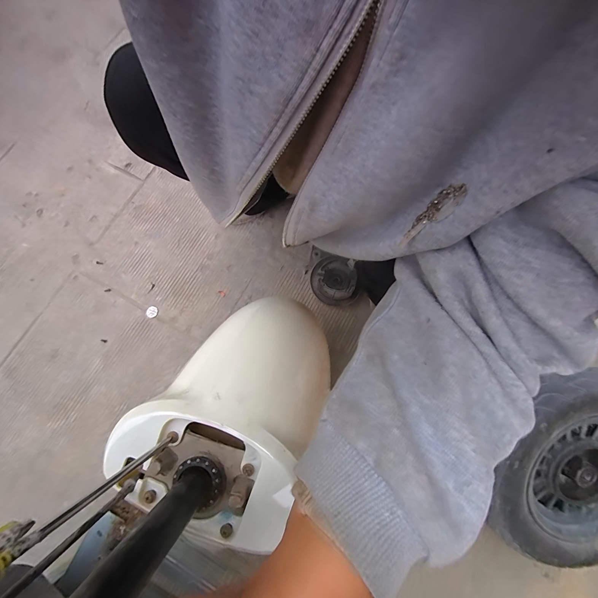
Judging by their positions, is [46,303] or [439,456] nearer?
[439,456]

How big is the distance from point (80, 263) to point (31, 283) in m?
0.119

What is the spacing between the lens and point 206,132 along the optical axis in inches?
8.48

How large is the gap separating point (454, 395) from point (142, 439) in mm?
268

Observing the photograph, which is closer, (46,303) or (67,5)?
(46,303)

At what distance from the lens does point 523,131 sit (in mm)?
128

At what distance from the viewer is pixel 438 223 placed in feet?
0.528

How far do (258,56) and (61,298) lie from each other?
766 mm

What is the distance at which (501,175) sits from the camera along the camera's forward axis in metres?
0.131

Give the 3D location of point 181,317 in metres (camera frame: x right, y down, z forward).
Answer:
(-0.275, 0.042, 0.663)

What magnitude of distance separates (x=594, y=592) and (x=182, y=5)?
3.203ft

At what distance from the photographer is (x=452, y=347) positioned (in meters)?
0.162

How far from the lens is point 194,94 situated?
0.618 feet

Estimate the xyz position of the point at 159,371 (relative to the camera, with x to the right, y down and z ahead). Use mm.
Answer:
(-309, 160, 632)

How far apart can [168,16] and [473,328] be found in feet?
0.791

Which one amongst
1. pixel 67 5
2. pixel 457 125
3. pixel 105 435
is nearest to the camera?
pixel 457 125

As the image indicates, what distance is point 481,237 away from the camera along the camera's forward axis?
0.160 meters

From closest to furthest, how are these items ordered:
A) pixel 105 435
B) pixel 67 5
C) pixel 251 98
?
1. pixel 251 98
2. pixel 105 435
3. pixel 67 5

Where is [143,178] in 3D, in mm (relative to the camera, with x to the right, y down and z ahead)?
(-423, -329, 776)

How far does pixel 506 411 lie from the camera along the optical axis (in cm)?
15.4

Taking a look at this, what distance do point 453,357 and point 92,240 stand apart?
33.91 inches

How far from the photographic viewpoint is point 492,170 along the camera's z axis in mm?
140

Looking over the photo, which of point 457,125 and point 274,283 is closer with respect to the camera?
point 457,125
